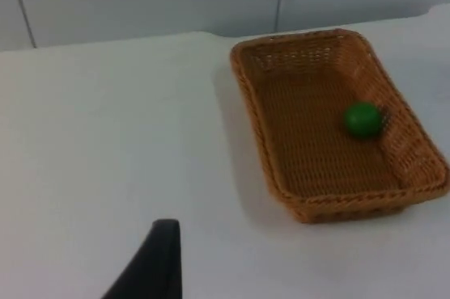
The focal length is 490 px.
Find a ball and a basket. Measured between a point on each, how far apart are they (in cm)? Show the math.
Ball: at (362, 119), depth ~ 61.4 cm
Basket: at (256, 123), depth ~ 59.4 cm
Difference in the image plane ~ 13.3 cm
Depth difference = 61.4 - 59.4 = 2.0 cm
Straight-line distance = sqrt(difference in the image plane**2 + depth difference**2) = sqrt(13.3**2 + 2.0**2) = 13.4 cm
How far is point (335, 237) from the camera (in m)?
0.542
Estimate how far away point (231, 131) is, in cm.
66.7
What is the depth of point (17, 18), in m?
0.786
